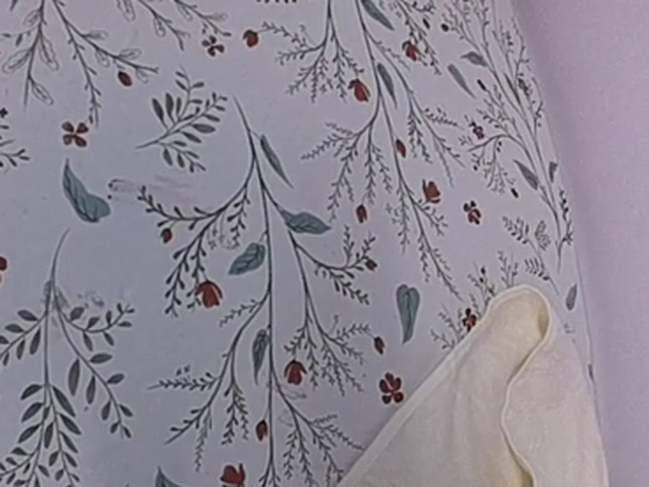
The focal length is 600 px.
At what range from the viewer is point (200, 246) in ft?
0.829

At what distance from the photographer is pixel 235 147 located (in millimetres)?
280

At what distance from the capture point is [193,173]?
261mm

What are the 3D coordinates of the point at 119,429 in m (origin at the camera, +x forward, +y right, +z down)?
(0.207, -0.076, 0.069)

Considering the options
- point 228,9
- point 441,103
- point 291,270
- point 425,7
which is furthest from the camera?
point 425,7

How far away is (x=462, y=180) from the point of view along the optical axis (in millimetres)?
387

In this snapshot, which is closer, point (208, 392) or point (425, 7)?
point (208, 392)

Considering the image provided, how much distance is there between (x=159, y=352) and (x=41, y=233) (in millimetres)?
66

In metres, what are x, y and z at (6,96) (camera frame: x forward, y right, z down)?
(0.216, -0.127, -0.063)

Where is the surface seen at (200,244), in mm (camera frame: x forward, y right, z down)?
(253, -53, 0)

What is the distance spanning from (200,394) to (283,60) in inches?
7.21

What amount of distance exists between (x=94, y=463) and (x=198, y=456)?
44mm

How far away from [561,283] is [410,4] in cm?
23.5

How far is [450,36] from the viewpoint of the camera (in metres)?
0.437

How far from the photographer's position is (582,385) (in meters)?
0.383

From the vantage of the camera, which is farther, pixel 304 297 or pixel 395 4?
pixel 395 4

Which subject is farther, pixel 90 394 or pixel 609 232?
pixel 609 232

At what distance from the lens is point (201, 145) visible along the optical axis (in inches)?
10.56

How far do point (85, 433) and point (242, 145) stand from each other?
150 mm

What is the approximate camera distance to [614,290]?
1.511 feet

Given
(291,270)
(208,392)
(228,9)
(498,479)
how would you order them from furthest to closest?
(498,479) → (228,9) → (291,270) → (208,392)

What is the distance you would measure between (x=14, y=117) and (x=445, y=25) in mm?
330

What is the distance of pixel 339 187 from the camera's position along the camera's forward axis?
31.4 cm
